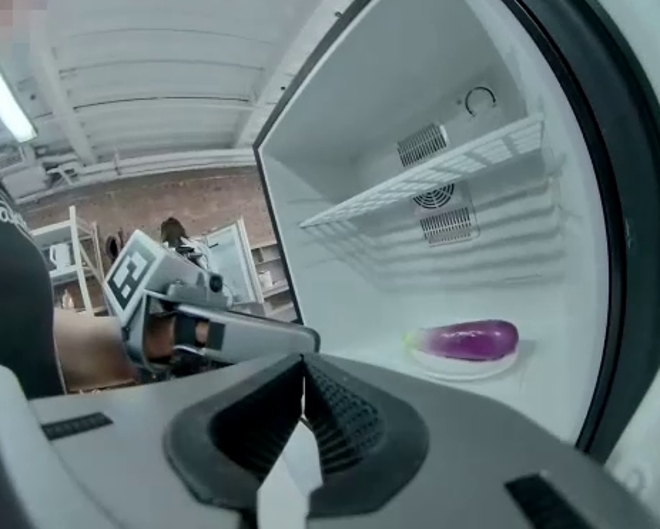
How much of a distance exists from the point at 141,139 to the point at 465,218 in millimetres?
3216

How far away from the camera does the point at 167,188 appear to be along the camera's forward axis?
88.47 inches

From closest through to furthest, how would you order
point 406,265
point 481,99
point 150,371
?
point 150,371 < point 481,99 < point 406,265

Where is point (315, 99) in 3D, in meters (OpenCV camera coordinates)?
(-0.015, -0.230, 0.252)

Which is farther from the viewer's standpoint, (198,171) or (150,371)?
(198,171)

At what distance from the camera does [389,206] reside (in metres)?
0.423

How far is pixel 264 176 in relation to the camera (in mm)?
360

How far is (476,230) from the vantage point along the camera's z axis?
1.035ft

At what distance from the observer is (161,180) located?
7.211 ft

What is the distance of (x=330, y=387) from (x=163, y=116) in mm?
2921

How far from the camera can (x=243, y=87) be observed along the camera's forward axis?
70.19 inches

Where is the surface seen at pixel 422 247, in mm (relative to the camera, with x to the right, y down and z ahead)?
(177, -31, 397)

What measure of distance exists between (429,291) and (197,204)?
2981 mm

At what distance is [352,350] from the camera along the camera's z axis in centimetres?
39.3

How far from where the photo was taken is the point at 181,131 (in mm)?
2025

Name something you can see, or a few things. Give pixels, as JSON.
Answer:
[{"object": "purple eggplant", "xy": [469, 341]}]

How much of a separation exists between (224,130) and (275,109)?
2893 mm

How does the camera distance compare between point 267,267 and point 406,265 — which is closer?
point 406,265
